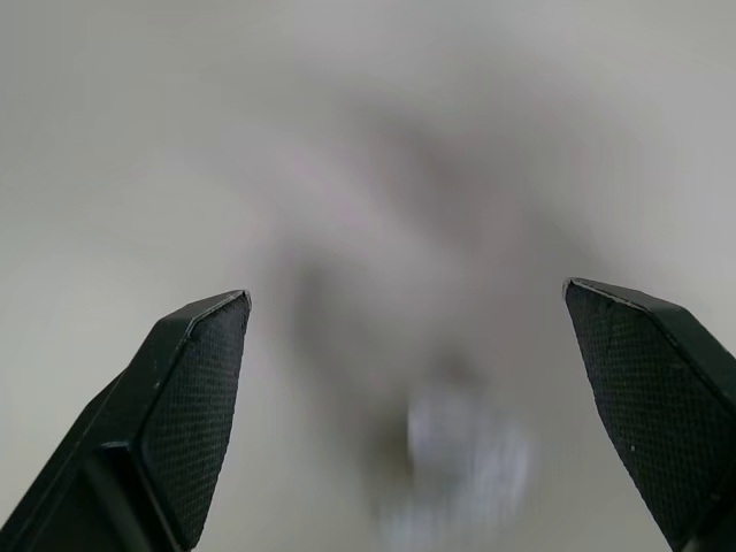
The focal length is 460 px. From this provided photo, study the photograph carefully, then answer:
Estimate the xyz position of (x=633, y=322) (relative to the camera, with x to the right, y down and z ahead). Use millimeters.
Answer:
(46, 8, 76)

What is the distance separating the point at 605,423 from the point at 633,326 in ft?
0.07

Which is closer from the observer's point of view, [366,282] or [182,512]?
[182,512]

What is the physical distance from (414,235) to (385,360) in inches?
1.58

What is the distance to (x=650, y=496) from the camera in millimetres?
71

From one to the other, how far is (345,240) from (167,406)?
88 mm

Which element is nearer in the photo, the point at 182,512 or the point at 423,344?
the point at 182,512

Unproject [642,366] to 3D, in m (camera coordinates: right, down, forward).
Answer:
(0.046, 0.015, 0.073)

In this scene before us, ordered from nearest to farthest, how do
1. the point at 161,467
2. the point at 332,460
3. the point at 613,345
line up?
the point at 161,467 < the point at 613,345 < the point at 332,460

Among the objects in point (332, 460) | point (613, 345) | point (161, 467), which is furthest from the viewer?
point (332, 460)

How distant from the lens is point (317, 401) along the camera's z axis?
4.99 inches

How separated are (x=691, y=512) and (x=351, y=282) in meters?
0.10

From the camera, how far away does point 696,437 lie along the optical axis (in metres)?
0.06

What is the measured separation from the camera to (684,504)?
64 mm

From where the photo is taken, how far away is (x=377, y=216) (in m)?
0.14

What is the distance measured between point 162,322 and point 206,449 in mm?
22

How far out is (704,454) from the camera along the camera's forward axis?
60 millimetres

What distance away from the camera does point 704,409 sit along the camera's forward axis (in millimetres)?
60

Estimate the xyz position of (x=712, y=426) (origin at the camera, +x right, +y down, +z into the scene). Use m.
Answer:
(0.046, 0.020, 0.059)

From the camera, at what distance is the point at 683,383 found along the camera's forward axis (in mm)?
64

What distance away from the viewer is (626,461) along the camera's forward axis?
7.8cm

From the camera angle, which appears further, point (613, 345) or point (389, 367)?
point (389, 367)

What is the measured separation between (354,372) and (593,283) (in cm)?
6.8
